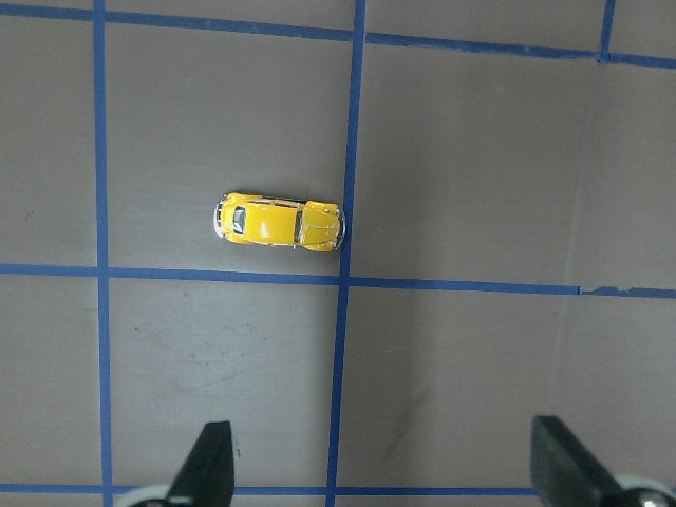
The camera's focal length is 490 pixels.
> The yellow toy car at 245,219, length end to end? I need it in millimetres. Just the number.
129
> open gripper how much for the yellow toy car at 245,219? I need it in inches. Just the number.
1.8
